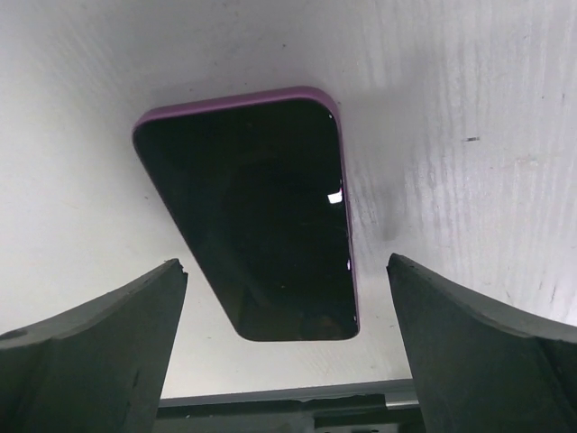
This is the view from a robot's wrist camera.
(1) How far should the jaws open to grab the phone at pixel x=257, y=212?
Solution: Around 71 millimetres
